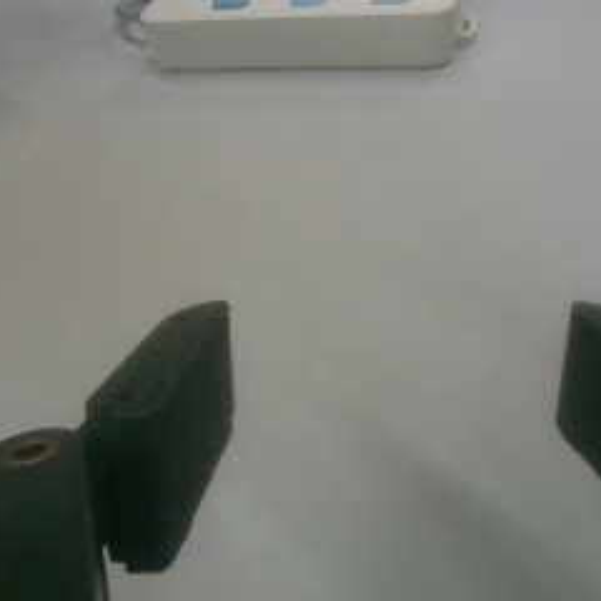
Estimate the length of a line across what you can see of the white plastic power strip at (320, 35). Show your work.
True span ≈ 17.1 cm
Opposite edges: (146, 35), (472, 35)
Span in the image = 472 - 146 = 326 px
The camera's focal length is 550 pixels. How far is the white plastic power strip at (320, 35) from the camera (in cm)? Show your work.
Distance = focal length × true span / span in the image = 550 × 17.1 / 326 = 28.8 cm
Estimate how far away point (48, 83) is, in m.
0.30
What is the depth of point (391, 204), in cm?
21.7
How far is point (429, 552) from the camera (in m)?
0.14
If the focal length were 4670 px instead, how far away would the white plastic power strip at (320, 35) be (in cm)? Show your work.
Distance = focal length × true span / span in the image = 4670 × 17.1 / 326 = 245.0 cm
